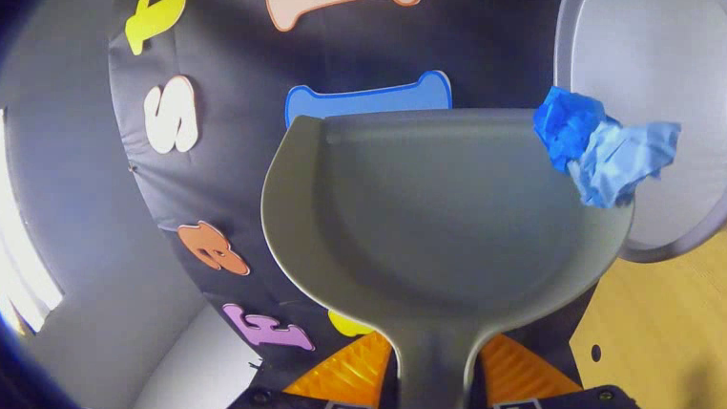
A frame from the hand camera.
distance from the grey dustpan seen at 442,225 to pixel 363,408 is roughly 11.5 cm
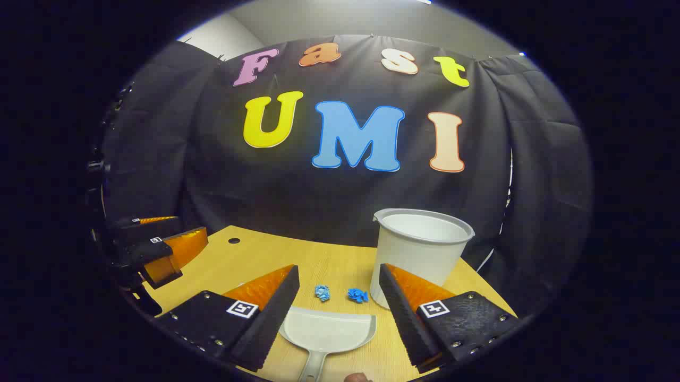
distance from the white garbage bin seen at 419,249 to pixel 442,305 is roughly 19.9 cm
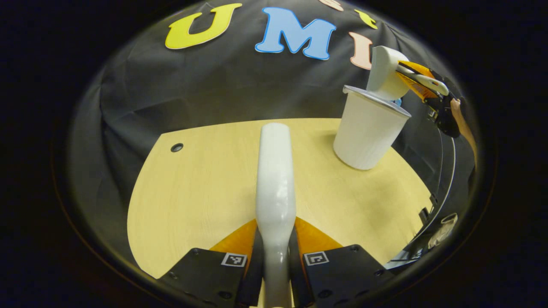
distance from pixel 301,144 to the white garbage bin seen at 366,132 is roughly 24.0 cm
